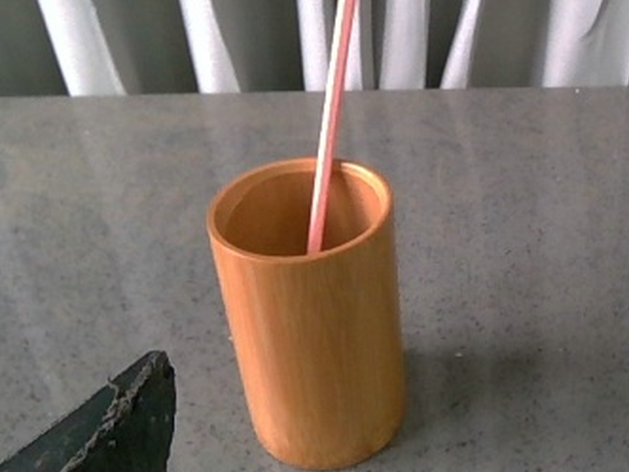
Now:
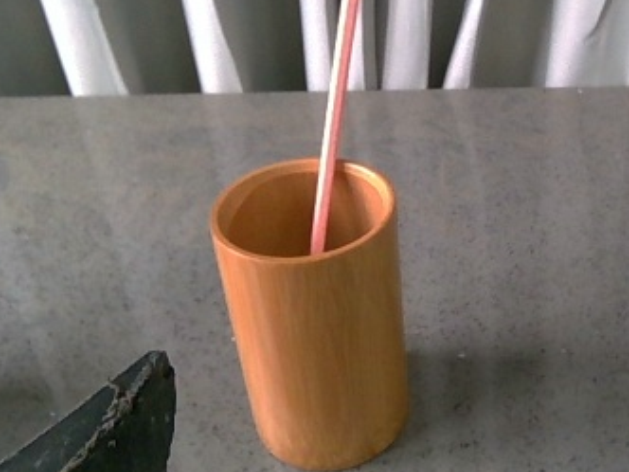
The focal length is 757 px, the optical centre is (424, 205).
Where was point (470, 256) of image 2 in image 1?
[467, 256]
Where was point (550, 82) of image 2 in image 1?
[547, 82]
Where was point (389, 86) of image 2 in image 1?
[386, 86]
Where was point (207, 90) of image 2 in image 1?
[205, 90]
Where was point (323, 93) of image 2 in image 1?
[320, 93]
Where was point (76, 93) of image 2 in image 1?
[74, 94]
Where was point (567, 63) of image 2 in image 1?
[564, 63]
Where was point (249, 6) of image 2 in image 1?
[246, 6]
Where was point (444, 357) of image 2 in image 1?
[441, 356]
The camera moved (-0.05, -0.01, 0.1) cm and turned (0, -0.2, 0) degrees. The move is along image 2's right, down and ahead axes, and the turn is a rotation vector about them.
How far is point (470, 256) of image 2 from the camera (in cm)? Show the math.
Match in image 1: (467, 256)
Lens distortion: small
With the camera's turn undone = (467, 256) rotated by (0, 0.2, 0) degrees = (470, 256)
Shift in x = 470 - 470 = 0 px, too small to triangulate
Depth by eye: about 50.2 cm
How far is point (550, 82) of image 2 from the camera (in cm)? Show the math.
Match in image 1: (547, 82)
Lens distortion: small
With the camera's turn undone = (547, 82) rotated by (0, 0.2, 0) degrees = (550, 82)
Shift in x = 550 - 550 = 0 px, too small to triangulate
Depth by eye: about 71.9 cm
